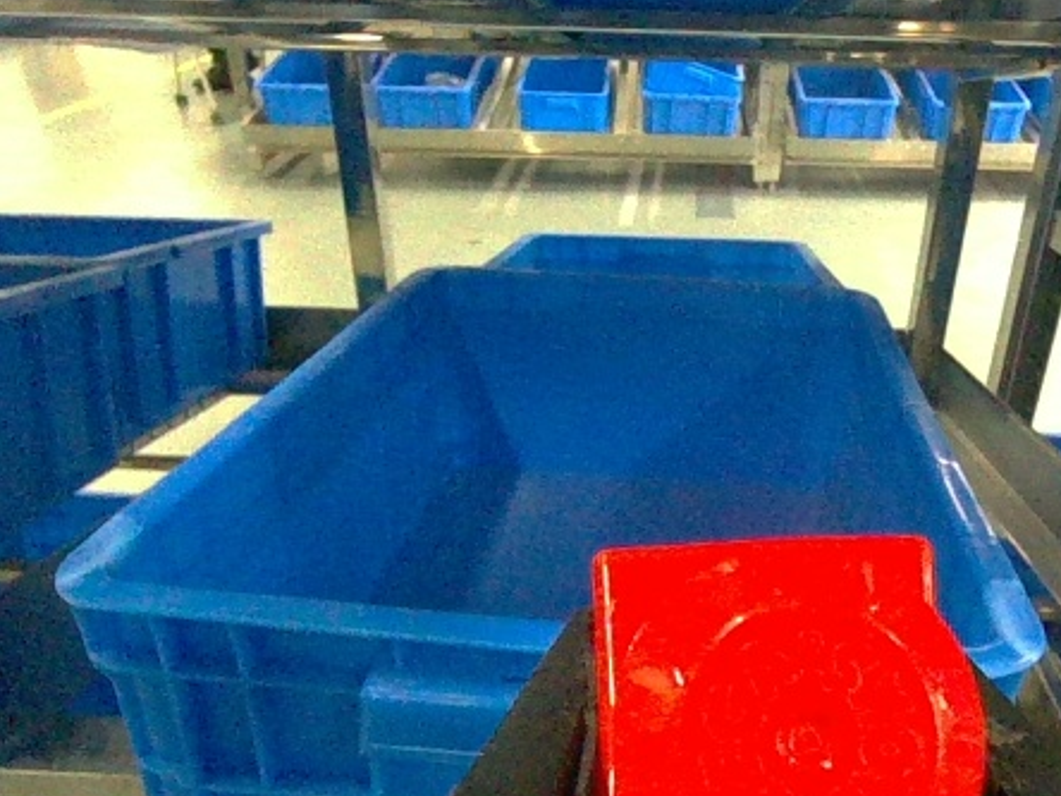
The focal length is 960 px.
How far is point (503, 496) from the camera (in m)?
0.72
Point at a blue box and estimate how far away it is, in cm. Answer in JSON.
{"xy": [443, 488], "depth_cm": 69.5}
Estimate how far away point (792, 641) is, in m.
0.07
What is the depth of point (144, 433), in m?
0.86
